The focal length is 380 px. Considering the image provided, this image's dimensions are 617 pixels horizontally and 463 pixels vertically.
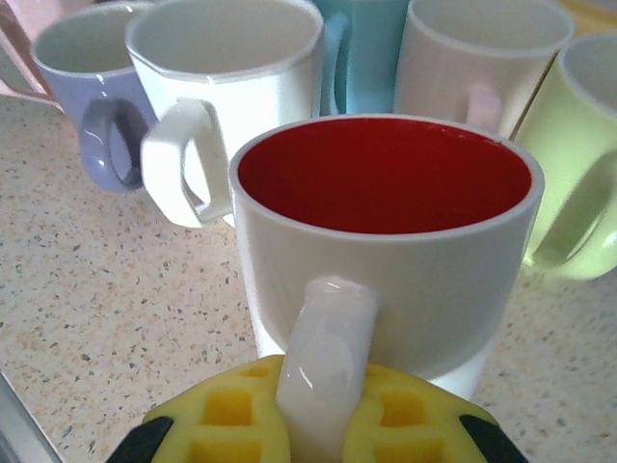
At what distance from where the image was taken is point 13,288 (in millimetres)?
210

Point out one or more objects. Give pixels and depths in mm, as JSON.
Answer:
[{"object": "mug", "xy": [386, 241], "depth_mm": 70}]

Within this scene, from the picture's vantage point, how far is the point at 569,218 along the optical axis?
17.3 cm

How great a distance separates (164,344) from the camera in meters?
0.191

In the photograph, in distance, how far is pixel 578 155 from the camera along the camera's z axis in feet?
0.503

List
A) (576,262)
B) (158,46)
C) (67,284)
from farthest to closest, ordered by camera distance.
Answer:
(67,284) → (158,46) → (576,262)

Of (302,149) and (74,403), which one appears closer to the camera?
(302,149)

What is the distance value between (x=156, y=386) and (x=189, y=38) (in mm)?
169

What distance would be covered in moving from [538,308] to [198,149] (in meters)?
0.194

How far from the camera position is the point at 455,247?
0.071 m

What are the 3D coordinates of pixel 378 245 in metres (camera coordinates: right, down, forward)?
(0.013, 0.002, 0.070)

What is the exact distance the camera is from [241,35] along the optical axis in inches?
7.57

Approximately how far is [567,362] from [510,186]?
0.137m

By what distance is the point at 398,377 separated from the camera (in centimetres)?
7.6

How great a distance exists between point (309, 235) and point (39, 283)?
209 millimetres

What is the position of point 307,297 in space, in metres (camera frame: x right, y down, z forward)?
(-0.001, 0.013, 0.077)

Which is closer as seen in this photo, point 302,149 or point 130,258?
point 302,149

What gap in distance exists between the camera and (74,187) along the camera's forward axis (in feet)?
0.845
